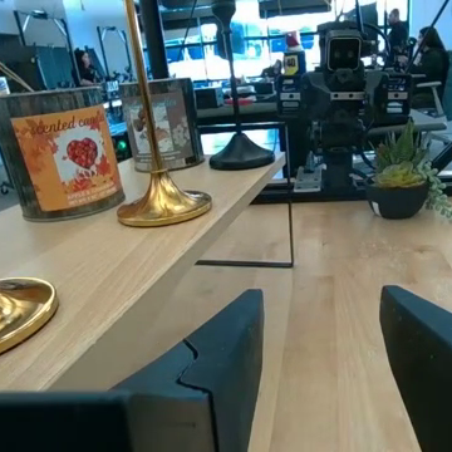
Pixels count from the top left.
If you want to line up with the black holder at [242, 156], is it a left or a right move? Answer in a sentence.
Relative to the end effector, the black holder at [242, 156] falls on the left.
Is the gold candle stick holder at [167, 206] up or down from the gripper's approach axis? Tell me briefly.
Shift down.
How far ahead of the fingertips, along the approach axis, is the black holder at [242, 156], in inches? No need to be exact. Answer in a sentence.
Looking down the gripper's axis, the fingertips are behind the black holder at [242, 156] by 12 in.
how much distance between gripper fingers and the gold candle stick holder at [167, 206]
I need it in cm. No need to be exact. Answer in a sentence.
The gold candle stick holder at [167, 206] lies roughly 19 cm from the fingertips.
